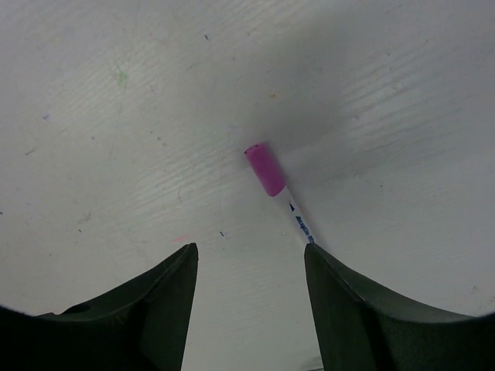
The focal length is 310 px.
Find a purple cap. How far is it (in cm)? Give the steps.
Pixel: (265, 166)
Endpoints: (252, 145), (279, 191)
Size in the image = √((279 - 252)² + (191 - 145)²) = 53 px
Physical size ≈ 3.2 cm
Depth = focal length × physical size / size in the image = 310 × 3.2 / 53 = 18.7 cm
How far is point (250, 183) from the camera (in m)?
0.192
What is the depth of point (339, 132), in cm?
16.8
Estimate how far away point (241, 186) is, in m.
0.194
